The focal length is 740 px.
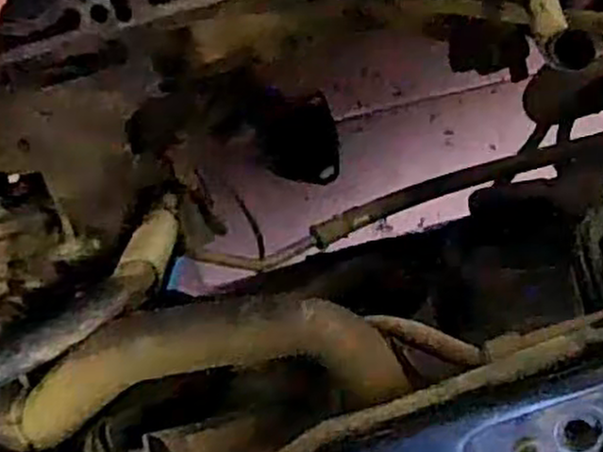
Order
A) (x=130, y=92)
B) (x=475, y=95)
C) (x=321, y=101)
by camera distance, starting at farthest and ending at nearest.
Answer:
(x=475, y=95) → (x=321, y=101) → (x=130, y=92)

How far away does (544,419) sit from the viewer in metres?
0.391

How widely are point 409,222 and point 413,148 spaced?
121 millimetres

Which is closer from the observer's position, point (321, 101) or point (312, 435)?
point (312, 435)

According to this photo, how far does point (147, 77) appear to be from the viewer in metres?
0.629

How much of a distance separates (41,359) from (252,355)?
0.439 feet

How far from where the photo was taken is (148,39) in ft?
2.055

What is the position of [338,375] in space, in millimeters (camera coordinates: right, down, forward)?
(22, 82, 413)

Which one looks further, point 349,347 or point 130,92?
point 130,92

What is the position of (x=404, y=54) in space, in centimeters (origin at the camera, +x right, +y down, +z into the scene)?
(15.9, -26.3, 111.5)

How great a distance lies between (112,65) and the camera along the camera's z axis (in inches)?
23.83

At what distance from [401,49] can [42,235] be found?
67.8cm

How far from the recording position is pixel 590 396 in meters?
0.389

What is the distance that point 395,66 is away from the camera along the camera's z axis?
3.674 feet

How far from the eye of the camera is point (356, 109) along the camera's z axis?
113.2cm

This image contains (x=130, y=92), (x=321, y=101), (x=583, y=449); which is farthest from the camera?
(x=321, y=101)

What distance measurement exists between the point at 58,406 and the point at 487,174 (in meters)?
0.495

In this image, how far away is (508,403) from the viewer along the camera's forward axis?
0.390 m

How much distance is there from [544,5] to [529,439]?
0.287m

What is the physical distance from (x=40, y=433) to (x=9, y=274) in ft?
0.476

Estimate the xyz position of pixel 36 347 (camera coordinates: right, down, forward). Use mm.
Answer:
(-158, 73, 476)

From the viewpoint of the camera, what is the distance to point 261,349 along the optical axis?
17.00 inches
